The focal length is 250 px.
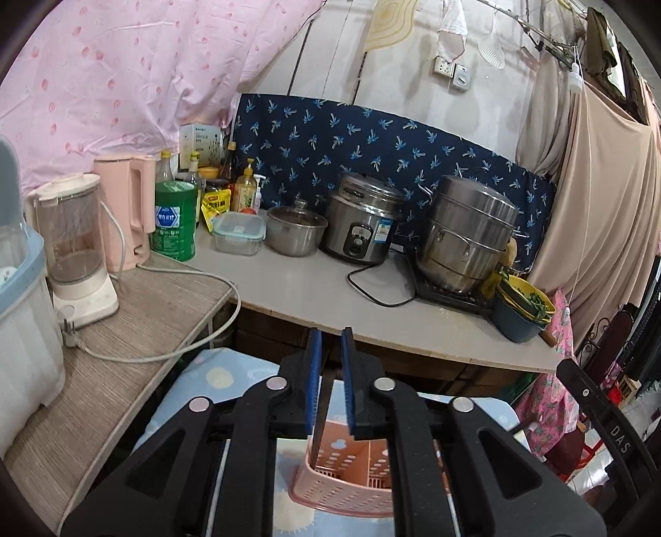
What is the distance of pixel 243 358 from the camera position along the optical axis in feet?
1.37

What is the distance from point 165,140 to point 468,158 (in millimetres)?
1094

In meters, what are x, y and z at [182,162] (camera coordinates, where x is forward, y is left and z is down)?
(0.739, 0.533, -0.378)

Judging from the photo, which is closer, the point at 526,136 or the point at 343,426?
the point at 343,426

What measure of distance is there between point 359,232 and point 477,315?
46.6cm

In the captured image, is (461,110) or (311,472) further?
(461,110)

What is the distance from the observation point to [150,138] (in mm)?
514

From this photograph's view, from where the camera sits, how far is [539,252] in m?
0.82

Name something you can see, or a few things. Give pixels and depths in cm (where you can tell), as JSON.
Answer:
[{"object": "steel steamer pot", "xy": [467, 240], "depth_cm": 61.4}, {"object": "side table", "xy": [124, 322], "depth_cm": 31.0}, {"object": "chair", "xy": [566, 454]}, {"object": "blue dotted cloth", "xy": [215, 380], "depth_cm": 35.5}, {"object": "counter", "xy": [331, 298], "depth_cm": 60.6}, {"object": "rice cooker", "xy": [364, 223], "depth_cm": 73.1}]

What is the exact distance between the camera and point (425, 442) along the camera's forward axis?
0.05 metres

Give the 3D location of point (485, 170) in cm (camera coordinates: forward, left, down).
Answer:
(84.8, -63.0, -39.7)

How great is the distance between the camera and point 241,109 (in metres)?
0.88

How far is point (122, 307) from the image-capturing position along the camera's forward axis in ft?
1.10

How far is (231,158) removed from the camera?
818mm

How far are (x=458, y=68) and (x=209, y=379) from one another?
1347 mm

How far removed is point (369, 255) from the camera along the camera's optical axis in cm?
78.3

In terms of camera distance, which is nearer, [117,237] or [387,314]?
[117,237]

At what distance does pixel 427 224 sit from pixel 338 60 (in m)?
0.82
